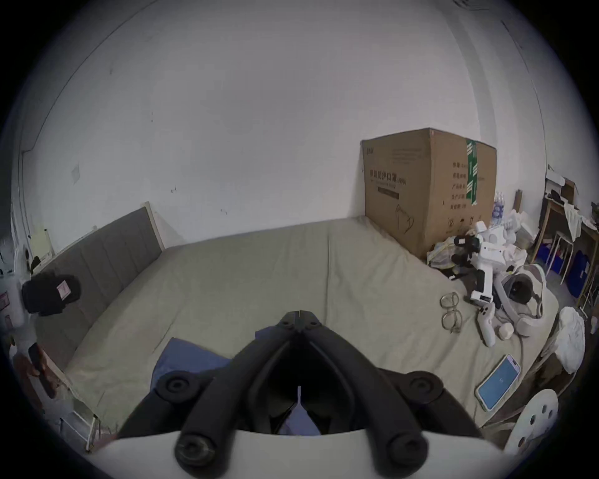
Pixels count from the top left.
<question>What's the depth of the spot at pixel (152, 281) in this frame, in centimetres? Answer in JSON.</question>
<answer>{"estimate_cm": 68.0}</answer>
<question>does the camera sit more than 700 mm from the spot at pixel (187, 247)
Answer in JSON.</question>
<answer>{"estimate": true}</answer>
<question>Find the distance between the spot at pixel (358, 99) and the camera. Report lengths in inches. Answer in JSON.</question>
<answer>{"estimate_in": 32.6}</answer>
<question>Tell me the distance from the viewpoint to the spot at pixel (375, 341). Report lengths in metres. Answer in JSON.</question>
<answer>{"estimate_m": 0.340}</answer>
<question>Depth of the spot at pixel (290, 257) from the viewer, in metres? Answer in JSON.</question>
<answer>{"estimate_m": 0.748}</answer>
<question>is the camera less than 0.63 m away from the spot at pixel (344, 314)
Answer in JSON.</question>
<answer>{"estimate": true}</answer>
